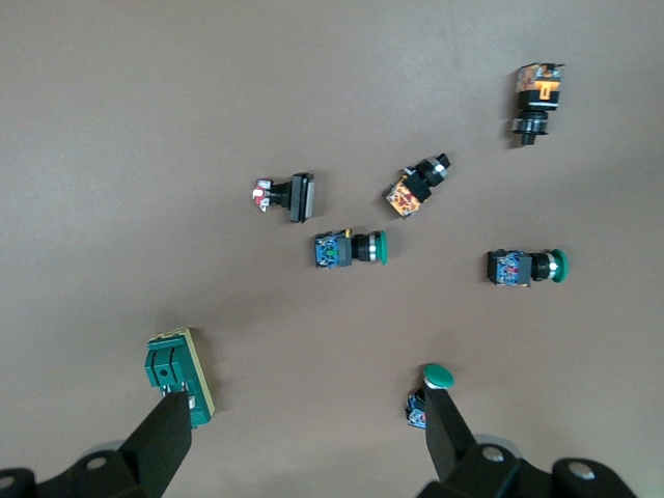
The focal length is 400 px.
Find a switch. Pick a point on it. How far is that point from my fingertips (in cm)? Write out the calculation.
Where the fingertips would meet: at (308, 396), depth ≈ 16.4 cm
Switch: at (178, 374), depth ≈ 45.3 cm
Forward = object depth − fingertip depth = 45.3 − 16.4 = 28.9 cm
Right of the fingertips ≈ -16.6 cm
Down from the fingertips ≈ 8.0 cm
Total distance = √(forward² + right² + down²) = √(28.9² + (-16.6)² + 8.0²) = 34.3 cm
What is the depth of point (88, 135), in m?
0.43
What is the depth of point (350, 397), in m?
0.52
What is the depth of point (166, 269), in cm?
46.8
